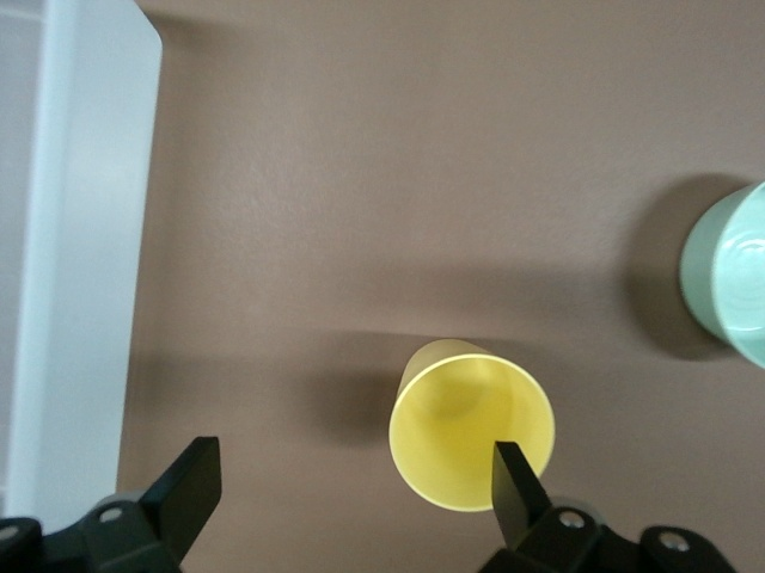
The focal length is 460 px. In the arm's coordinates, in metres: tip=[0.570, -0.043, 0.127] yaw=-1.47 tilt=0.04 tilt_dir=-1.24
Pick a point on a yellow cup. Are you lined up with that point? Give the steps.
Yellow cup: at (463, 400)
Going straight down, the gripper lands at: (362, 373)
Error right in the image ~ 0.063 m
Error up in the image ~ -0.018 m
Image right, in the arm's axes = (cos(yaw), sin(yaw)) = (cos(-1.47), sin(-1.47)) = (0.101, -0.995)
Image up, in the arm's axes = (-sin(yaw), cos(yaw)) = (0.995, 0.101)
Move = error right * image right + error up * image up = 0.063 * (0.101, -0.995) + (-0.018) * (0.995, 0.101) = (-0.012, -0.065) m
Target = tip + move = (0.570, -0.043) + (-0.012, -0.065) = (0.558, -0.108) m
Length of the move = sqrt((-0.012)**2 + (-0.065)**2) = 0.066 m
Lined up (within 0.02 m)? 0.066 >= 0.02, so no
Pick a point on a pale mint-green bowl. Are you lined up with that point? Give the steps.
Pale mint-green bowl: at (723, 233)
Going straight down, the gripper lands at: (362, 373)
Error right in the image ~ 0.201 m
Error up in the image ~ 0.083 m
Image right, in the arm's axes = (cos(yaw), sin(yaw)) = (cos(-1.47), sin(-1.47)) = (0.101, -0.995)
Image up, in the arm's axes = (-sin(yaw), cos(yaw)) = (0.995, 0.101)
Move = error right * image right + error up * image up = 0.201 * (0.101, -0.995) + 0.083 * (0.995, 0.101) = (0.103, -0.192) m
Target = tip + move = (0.570, -0.043) + (0.103, -0.192) = (0.673, -0.235) m
Length of the move = sqrt(0.103**2 + (-0.192)**2) = 0.218 m
Lined up (within 0.02 m)? 0.218 >= 0.02, so no
